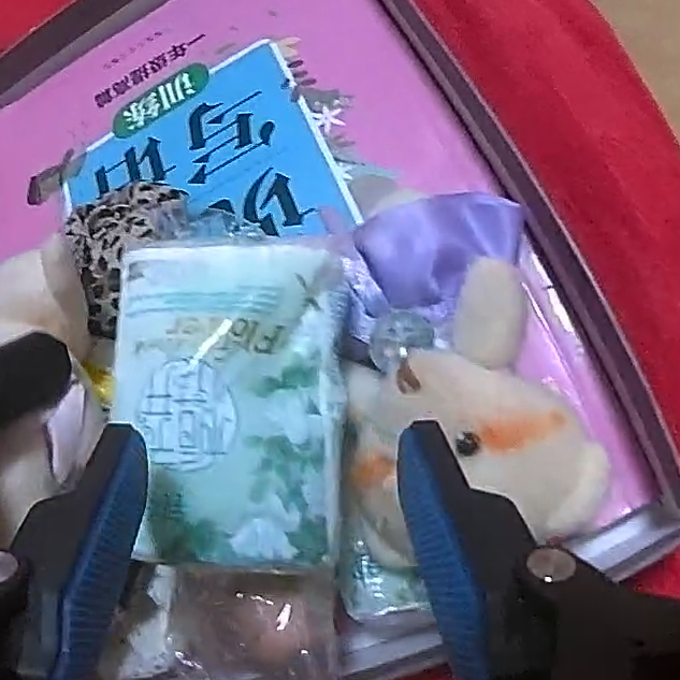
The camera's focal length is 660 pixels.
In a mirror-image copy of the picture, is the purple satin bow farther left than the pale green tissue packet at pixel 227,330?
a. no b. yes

b.

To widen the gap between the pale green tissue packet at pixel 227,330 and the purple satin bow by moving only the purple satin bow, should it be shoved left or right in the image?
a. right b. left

a.

